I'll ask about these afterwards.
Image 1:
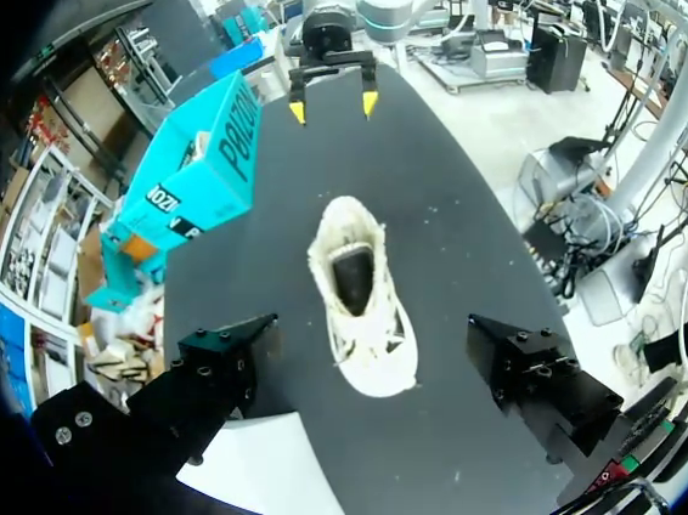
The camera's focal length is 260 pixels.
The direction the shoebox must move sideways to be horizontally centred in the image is right.
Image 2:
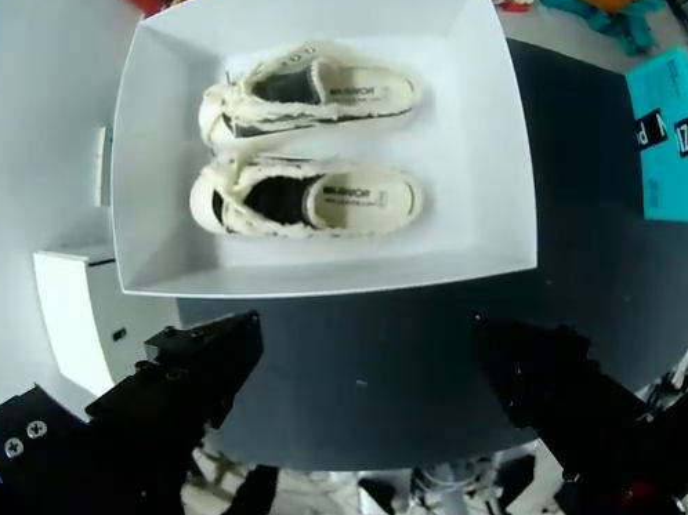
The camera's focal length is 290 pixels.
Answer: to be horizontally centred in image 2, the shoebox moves left.
